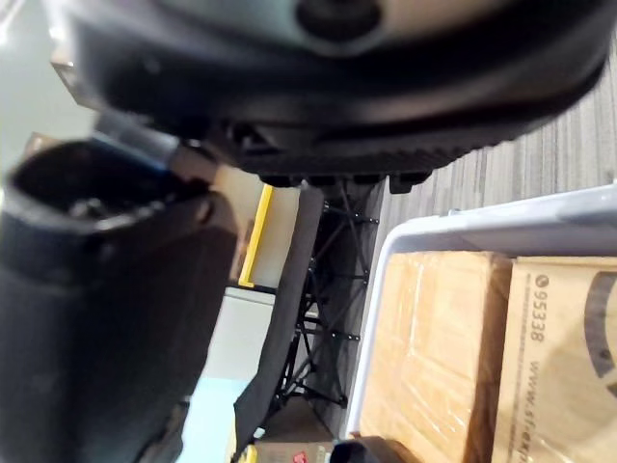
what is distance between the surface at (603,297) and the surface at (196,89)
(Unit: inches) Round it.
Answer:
9
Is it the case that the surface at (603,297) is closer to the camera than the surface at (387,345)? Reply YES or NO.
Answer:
YES
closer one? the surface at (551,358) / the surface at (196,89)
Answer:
surface at (196,89)
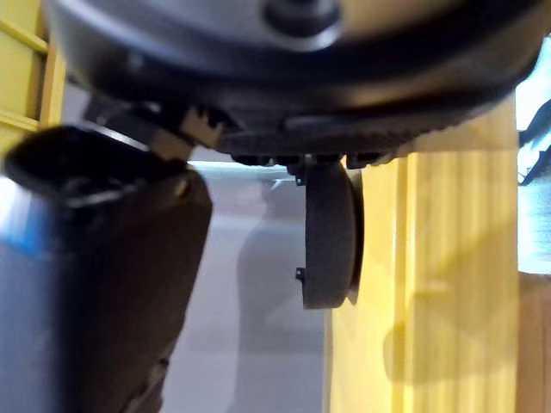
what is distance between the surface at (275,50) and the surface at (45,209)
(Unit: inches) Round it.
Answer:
2
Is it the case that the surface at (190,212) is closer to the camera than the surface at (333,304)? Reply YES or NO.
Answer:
YES
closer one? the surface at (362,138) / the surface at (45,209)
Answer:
surface at (45,209)
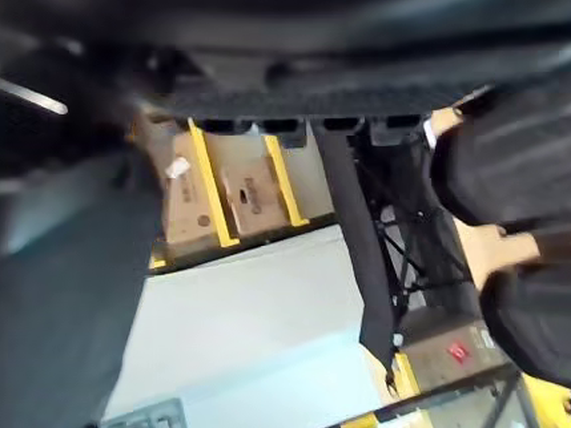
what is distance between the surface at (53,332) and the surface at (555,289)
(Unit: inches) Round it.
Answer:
20
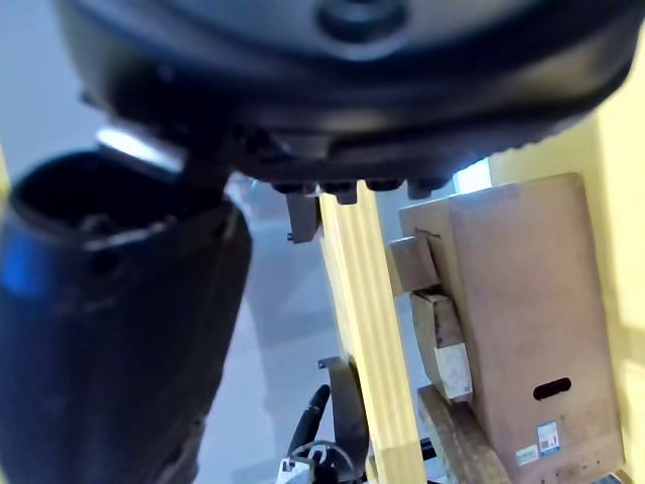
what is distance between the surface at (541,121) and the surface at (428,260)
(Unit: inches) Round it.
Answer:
21
